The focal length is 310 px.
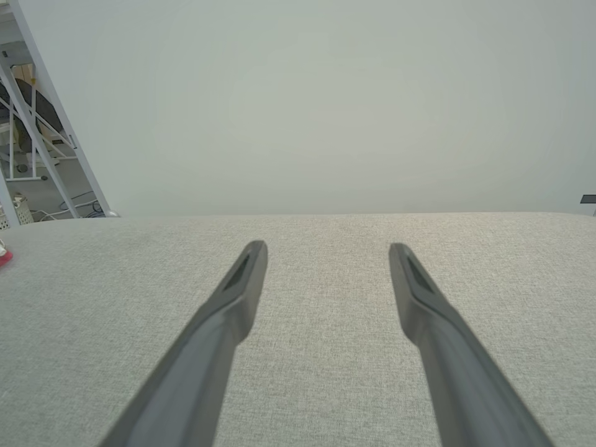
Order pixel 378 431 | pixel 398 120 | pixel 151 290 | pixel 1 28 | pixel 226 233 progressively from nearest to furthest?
pixel 378 431 → pixel 151 290 → pixel 226 233 → pixel 398 120 → pixel 1 28

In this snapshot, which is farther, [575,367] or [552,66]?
[552,66]

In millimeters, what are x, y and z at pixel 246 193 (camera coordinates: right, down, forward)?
(-124, -72, 739)

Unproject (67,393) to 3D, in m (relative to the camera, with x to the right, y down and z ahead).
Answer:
(-0.183, 0.135, 0.245)

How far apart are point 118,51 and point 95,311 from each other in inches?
22.07

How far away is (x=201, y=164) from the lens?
0.724 meters

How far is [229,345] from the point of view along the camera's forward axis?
0.077 metres

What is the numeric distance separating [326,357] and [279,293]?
87 millimetres

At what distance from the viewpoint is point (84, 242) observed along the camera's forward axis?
0.460m

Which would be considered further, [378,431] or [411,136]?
[411,136]

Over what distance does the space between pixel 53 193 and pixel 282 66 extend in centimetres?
190.3

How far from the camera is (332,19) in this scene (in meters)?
0.514

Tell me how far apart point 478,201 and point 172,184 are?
0.715 meters

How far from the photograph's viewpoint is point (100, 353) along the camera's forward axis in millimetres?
273

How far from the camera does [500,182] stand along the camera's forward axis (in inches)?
23.33

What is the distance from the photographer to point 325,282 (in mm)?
317

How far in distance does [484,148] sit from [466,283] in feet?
1.295

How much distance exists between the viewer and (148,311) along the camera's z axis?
310mm

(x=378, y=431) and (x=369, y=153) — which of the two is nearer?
(x=378, y=431)

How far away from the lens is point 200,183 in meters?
0.753

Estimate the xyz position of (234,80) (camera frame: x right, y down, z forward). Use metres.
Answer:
(-0.125, -0.283, 0.605)

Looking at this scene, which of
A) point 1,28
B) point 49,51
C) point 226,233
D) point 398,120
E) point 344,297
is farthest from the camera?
point 1,28

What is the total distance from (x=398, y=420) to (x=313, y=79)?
0.553m
